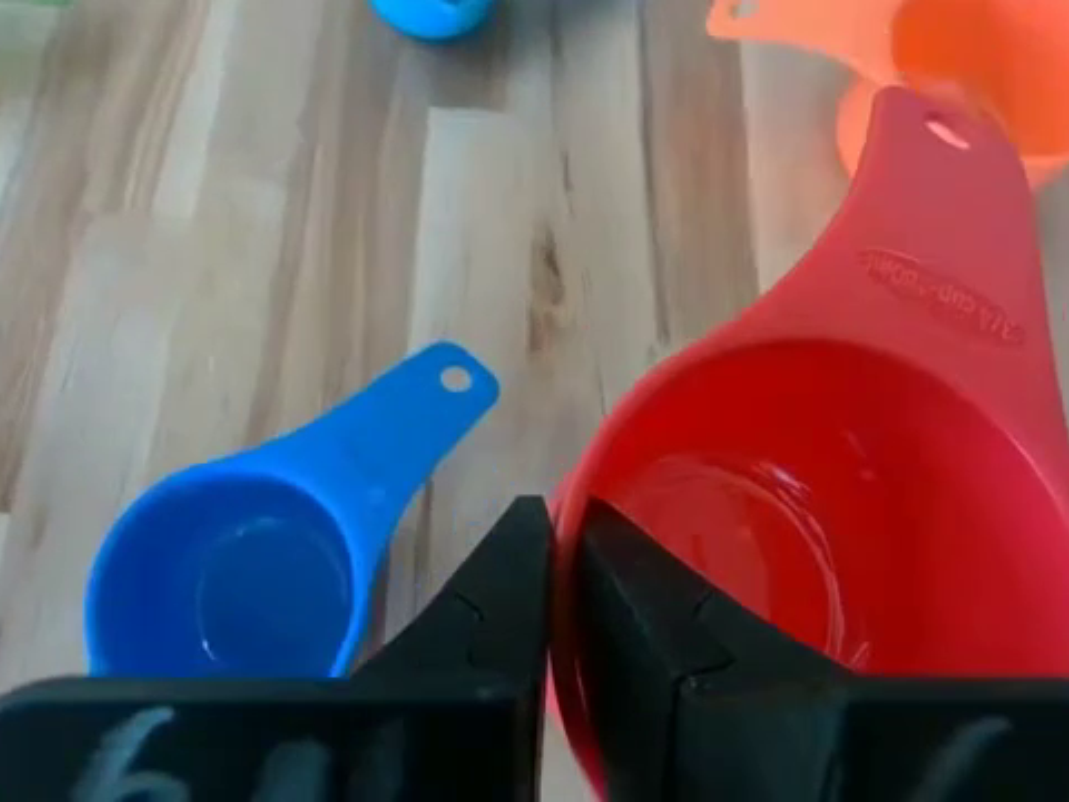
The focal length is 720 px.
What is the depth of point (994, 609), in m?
0.110
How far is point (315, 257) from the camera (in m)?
0.280
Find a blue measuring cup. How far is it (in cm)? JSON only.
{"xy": [241, 553], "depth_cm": 24.1}
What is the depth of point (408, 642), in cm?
6.4
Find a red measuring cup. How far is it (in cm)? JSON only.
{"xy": [831, 453], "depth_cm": 12.4}
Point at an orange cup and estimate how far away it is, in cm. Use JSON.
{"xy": [1030, 59], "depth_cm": 26.1}
